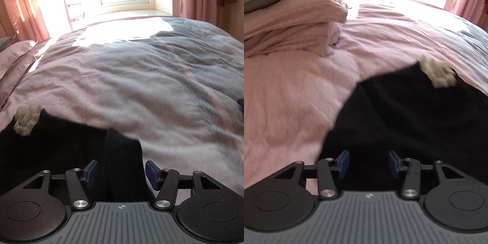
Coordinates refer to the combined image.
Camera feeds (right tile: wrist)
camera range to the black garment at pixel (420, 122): 227 millimetres
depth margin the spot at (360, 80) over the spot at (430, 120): 38 millimetres
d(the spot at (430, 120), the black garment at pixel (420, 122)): 22 millimetres
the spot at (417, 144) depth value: 205 millimetres
